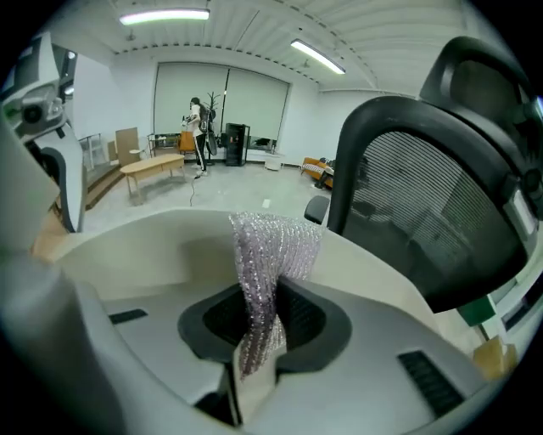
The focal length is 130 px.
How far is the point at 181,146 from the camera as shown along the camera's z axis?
8.183ft

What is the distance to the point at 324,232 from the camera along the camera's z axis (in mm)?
121

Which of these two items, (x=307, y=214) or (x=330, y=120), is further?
(x=330, y=120)

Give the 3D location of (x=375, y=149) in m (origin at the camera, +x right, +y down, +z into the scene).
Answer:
(0.128, -0.079, 0.120)

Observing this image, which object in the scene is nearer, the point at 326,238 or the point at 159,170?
the point at 326,238

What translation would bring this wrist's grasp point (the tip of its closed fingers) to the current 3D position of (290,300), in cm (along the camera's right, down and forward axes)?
(2.1, 0.4, -3.1)

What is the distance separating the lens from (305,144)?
3.69 m

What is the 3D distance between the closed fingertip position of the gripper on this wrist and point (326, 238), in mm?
71

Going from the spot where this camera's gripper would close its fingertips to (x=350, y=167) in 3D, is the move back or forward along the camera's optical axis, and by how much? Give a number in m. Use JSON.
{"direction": "forward", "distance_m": 0.043}

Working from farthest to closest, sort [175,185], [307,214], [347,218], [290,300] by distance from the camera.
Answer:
1. [175,185]
2. [307,214]
3. [347,218]
4. [290,300]

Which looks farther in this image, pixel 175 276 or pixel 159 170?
pixel 159 170

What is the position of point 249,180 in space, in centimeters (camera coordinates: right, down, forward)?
(-40.8, -69.2, 253.7)

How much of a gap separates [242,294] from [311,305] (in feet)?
0.14

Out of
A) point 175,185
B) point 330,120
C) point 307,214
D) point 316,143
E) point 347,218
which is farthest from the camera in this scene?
point 316,143

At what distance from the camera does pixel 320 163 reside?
3.29 m

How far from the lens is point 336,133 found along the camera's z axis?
2.89m

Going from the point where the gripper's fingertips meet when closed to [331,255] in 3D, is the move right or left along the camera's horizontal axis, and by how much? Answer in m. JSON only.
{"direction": "right", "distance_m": 0.068}

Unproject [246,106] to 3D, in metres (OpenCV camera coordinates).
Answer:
(-0.629, -2.899, 2.809)

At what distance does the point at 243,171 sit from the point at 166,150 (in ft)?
6.60

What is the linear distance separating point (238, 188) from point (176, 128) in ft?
7.77

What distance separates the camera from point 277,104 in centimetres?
303.6

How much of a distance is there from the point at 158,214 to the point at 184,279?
0.07 meters

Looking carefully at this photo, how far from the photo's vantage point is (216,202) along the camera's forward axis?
1719mm

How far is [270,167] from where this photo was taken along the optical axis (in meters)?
3.44

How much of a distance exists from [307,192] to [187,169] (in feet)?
8.72

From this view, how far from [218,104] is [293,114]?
2.11 metres

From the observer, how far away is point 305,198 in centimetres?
235.1
